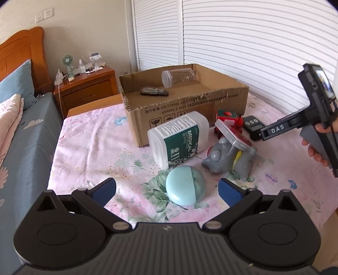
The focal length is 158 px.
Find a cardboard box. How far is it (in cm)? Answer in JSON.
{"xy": [183, 101], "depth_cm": 25.0}
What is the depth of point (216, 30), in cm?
53.8
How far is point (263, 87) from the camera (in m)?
0.489
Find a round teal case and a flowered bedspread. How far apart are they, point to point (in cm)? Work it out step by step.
Round teal case: at (186, 186), depth ≈ 18.9 cm
Flowered bedspread: at (88, 135), depth ≈ 31.7 cm
Gap in the image plane ≈ 20.7 cm
Depth gap = 31.7 - 18.9 = 12.8 cm
Straight-line distance = sqrt(gap in the image plane^2 + depth gap^2) = sqrt(20.7^2 + 12.8^2) = 24.3 cm
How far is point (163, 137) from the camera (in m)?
0.201
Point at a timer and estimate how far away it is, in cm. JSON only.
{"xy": [253, 125], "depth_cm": 29.7}
